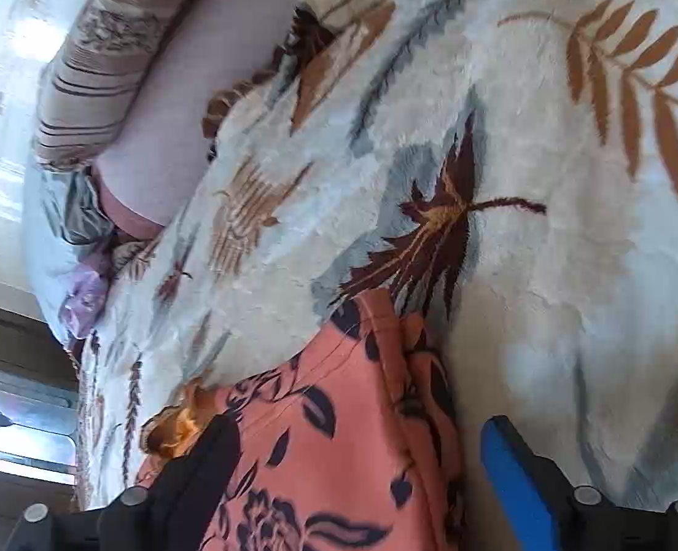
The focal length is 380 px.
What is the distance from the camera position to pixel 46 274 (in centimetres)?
75.9

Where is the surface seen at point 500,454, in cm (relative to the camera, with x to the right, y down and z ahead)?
(4.3, 4.7, 8.6)

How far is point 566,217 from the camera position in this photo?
0.427ft

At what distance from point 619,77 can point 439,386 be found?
0.170 metres

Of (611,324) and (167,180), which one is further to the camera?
(167,180)

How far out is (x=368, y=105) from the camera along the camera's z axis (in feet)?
0.893

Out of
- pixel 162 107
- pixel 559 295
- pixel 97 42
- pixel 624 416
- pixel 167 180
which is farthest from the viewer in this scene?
pixel 167 180

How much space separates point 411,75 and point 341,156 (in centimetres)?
8.1

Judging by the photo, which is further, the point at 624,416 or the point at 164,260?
the point at 164,260

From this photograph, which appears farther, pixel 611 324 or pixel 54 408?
pixel 54 408

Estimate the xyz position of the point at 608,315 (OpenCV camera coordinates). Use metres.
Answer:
(0.095, 0.012, 0.107)

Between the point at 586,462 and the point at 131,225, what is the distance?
2.408 feet

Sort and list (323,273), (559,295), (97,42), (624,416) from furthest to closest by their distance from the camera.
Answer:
(97,42)
(323,273)
(559,295)
(624,416)

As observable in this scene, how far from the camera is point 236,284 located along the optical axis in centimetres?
32.1

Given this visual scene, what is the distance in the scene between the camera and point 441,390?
13.7 centimetres

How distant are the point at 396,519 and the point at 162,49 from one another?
0.576m

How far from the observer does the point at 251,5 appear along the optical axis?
378 mm

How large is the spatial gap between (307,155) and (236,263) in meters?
0.115

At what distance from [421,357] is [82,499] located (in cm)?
93.6

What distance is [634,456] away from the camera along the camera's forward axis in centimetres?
8.2

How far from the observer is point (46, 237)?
0.693 m

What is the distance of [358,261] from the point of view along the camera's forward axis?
0.718ft

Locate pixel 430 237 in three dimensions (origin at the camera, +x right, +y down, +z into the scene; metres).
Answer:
(0.045, -0.019, 0.183)
